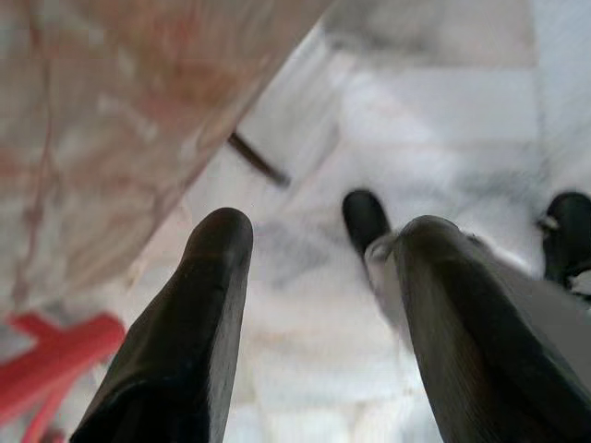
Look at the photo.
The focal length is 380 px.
The distance between the camera and the spot at pixel (439, 55) comes out to 60 centimeters.
The distance between the camera and the spot at pixel (548, 59) comes out to 58 centimeters.
The distance between the camera and the spot at pixel (338, 252) comes out to 66 centimeters.
